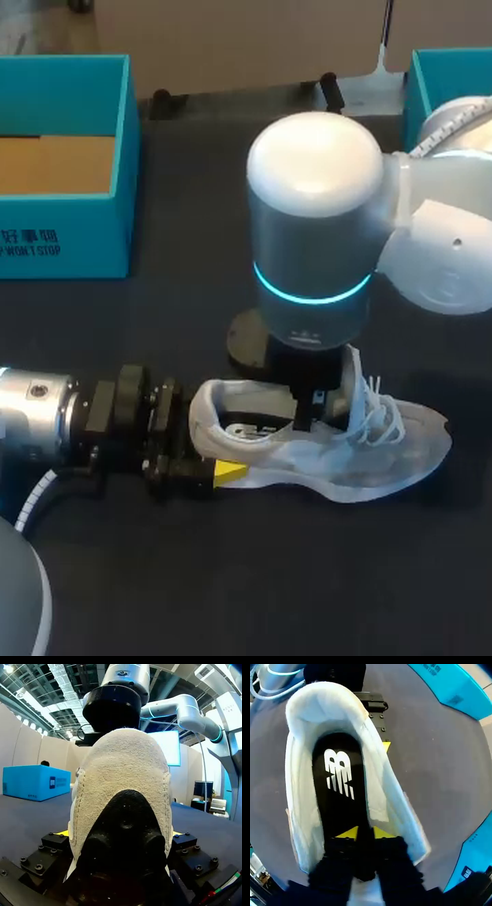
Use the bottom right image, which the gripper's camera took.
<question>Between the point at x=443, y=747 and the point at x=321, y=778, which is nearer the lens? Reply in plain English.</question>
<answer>It looks like the point at x=321, y=778 is nearer.</answer>
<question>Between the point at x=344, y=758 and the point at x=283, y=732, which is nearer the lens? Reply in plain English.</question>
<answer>It looks like the point at x=344, y=758 is nearer.</answer>
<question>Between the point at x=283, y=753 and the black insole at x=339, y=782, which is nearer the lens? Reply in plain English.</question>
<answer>It looks like the black insole at x=339, y=782 is nearer.</answer>
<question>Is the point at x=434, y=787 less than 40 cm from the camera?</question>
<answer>yes</answer>
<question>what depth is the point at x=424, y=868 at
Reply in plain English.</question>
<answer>Looks like 17.5 cm.</answer>
